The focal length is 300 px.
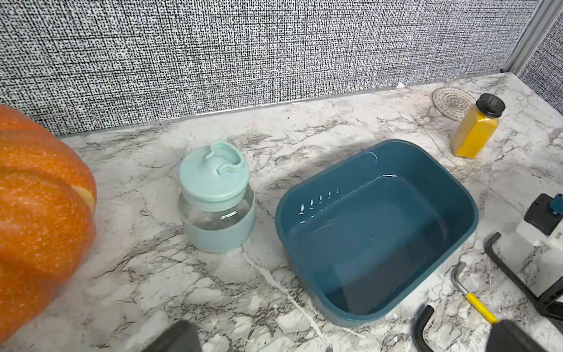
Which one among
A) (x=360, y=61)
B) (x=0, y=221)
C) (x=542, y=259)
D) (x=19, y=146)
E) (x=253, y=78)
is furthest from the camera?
(x=360, y=61)

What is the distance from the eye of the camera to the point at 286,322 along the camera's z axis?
1.089 ft

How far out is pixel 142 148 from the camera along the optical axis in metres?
0.464

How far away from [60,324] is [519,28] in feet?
3.131

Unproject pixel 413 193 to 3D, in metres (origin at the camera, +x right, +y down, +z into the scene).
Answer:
(0.201, 0.025, 0.431)

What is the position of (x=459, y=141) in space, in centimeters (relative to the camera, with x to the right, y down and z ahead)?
(30.9, -5.6, 47.8)

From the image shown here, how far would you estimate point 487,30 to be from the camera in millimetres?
608

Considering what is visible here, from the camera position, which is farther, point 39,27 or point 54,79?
point 54,79

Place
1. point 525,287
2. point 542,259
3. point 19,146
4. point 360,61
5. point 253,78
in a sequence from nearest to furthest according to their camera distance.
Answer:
1. point 19,146
2. point 525,287
3. point 542,259
4. point 253,78
5. point 360,61

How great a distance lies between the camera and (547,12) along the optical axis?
0.595 metres

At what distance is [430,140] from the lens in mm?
508

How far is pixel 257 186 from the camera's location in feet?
1.422

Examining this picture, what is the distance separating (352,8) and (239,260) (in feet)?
1.344

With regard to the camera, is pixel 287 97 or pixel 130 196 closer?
pixel 130 196

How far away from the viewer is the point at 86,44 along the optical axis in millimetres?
431

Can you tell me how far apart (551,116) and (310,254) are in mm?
642

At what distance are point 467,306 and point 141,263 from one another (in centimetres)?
37.8

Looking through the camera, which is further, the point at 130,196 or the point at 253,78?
the point at 253,78

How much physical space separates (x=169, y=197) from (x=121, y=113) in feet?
0.561

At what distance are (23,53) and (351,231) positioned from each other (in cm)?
44.8

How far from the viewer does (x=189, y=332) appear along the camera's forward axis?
101 millimetres

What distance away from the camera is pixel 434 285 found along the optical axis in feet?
1.170

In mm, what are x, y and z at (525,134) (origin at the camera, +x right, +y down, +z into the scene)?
(497, -79, 538)
